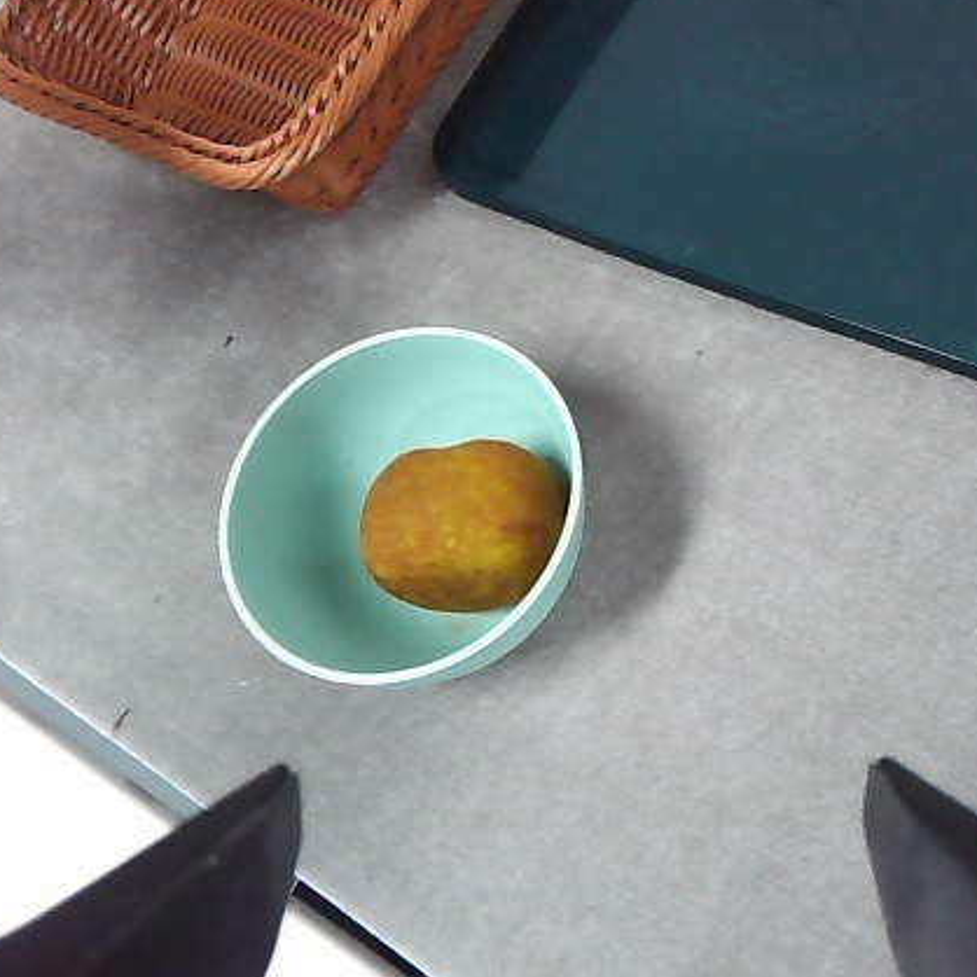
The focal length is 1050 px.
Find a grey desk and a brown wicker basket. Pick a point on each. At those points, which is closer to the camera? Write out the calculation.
Grey desk: at (865, 618), depth ≈ 33.2 cm
Brown wicker basket: at (211, 57), depth ≈ 48.8 cm
Comparison: 33.2 < 48.8
Answer: grey desk
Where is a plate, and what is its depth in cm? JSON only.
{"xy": [847, 150], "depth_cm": 38.9}
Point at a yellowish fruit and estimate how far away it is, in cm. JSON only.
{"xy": [461, 524], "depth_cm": 33.0}
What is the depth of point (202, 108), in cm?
47.8
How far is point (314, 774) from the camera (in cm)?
36.3
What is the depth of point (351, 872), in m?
0.35
